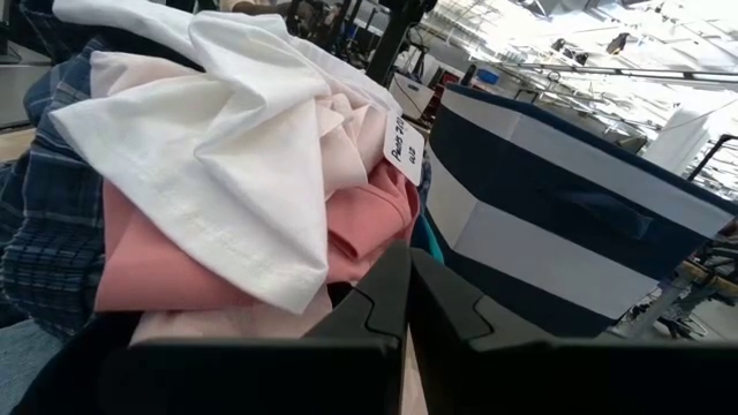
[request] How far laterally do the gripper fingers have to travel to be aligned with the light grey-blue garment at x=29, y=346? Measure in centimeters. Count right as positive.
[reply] -21.3
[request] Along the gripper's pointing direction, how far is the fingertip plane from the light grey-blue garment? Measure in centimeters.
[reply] 8.2
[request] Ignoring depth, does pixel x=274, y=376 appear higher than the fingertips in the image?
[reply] no
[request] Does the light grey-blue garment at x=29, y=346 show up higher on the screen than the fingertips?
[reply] no
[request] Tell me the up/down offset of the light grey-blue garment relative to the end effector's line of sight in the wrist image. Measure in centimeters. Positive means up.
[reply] -9.9
